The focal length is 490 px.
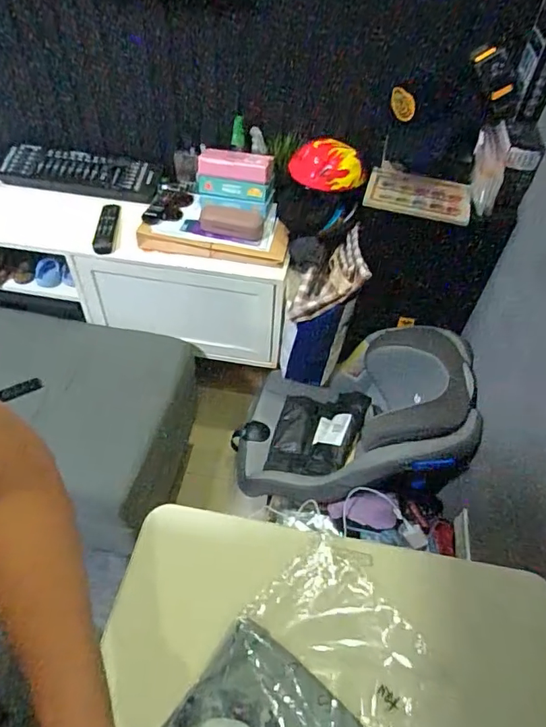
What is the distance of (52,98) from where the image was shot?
4.624 feet

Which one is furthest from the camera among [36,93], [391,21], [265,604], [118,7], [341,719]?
[36,93]

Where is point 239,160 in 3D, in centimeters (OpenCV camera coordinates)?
(-8.6, -52.5, 127.9)

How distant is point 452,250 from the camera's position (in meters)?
1.27

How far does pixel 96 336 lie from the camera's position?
1458 millimetres

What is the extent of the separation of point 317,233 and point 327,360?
0.38m

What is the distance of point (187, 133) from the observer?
1.41m

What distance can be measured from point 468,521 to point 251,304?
30.05 inches

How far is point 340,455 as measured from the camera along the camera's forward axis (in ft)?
4.38

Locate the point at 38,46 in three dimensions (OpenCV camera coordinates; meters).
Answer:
(-0.620, -0.837, 1.317)

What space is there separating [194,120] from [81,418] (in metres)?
0.92

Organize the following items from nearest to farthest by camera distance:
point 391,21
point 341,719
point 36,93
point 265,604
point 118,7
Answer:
point 341,719 → point 265,604 → point 391,21 → point 118,7 → point 36,93

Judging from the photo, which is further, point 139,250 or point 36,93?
point 36,93

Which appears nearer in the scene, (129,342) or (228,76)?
(228,76)

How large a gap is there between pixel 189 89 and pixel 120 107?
21.7 cm

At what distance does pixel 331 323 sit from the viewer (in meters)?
1.41

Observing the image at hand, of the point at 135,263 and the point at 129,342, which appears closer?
the point at 135,263

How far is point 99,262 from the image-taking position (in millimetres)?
1289

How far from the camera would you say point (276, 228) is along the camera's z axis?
1.30 metres

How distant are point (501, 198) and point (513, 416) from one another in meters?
0.53

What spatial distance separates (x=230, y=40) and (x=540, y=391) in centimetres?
112.6

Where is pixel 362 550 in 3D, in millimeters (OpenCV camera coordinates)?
(131, 274, 704)

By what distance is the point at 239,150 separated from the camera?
4.368ft
